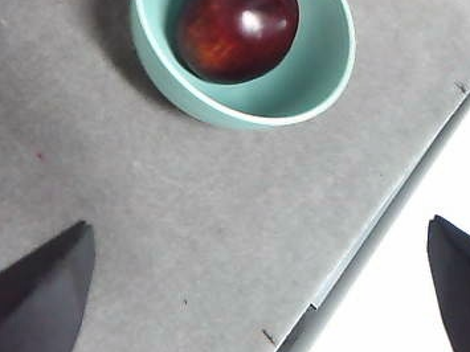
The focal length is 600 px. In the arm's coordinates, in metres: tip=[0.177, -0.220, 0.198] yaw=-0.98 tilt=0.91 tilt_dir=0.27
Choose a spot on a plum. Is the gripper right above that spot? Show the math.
Plum: at (237, 23)
Going straight down, the gripper lands at: (116, 332)
Error right in the image ~ 0.033 m
Error up in the image ~ 0.137 m
Image right, in the arm's axes = (cos(yaw), sin(yaw)) = (cos(-0.98), sin(-0.98)) = (0.557, -0.830)
Image up, in the arm's axes = (-sin(yaw), cos(yaw)) = (0.830, 0.557)
Move = error right * image right + error up * image up = 0.033 * (0.557, -0.830) + 0.137 * (0.830, 0.557) = (0.132, 0.049) m
Target = tip + move = (0.177, -0.220) + (0.132, 0.049) = (0.309, -0.171) m
Distance to move = sqrt(0.132**2 + 0.049**2) = 0.141 m
Lined up (within 0.02 m)? 0.141 >= 0.02, so no
